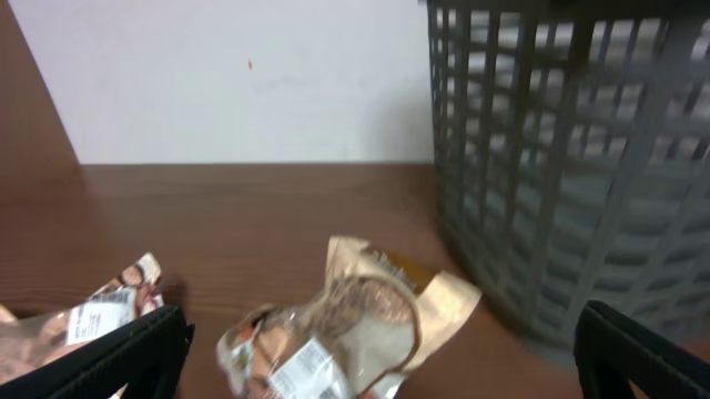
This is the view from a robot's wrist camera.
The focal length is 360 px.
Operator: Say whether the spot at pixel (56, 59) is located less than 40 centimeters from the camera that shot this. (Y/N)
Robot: N
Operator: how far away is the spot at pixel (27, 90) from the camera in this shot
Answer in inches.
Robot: around 22.6 inches
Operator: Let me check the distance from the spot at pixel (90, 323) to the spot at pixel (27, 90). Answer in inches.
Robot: around 20.8 inches
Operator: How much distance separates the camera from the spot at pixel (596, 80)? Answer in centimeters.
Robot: around 16.5 centimeters
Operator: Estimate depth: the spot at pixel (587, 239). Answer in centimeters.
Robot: around 20.3 centimeters
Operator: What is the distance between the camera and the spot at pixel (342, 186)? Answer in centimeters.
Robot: around 55.4 centimeters
